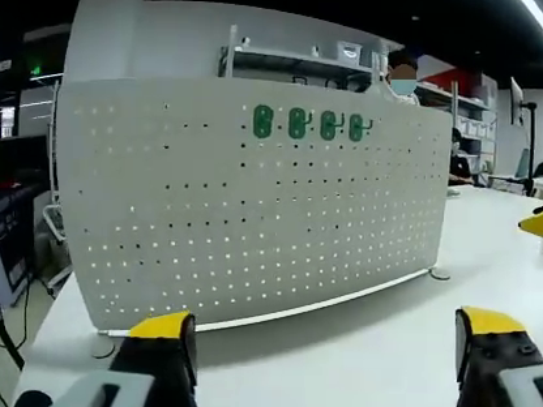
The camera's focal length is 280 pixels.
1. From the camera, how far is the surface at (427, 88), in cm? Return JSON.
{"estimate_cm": 280.8}
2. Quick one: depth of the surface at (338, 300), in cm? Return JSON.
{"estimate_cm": 48.6}
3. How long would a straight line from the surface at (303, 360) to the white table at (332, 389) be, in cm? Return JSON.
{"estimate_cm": 6.5}
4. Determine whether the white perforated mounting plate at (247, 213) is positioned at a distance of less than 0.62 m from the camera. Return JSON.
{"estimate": true}
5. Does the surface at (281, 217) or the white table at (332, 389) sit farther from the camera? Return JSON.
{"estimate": "surface at (281, 217)"}
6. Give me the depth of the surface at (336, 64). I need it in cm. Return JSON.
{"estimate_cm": 241.2}
